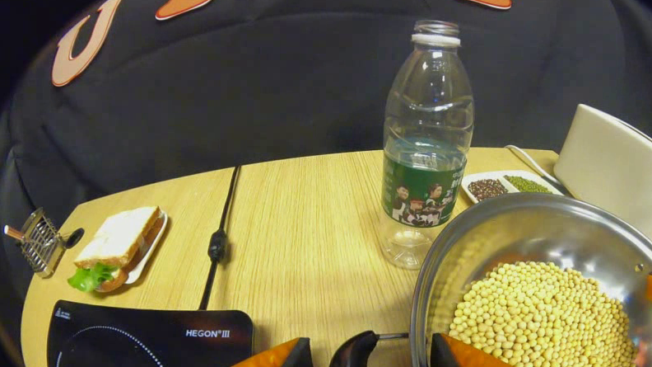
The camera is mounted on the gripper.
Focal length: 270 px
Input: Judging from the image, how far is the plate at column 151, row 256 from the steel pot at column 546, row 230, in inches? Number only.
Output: 16.9
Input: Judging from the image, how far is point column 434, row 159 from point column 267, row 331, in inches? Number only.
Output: 7.5
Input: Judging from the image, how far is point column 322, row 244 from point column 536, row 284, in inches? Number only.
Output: 8.3
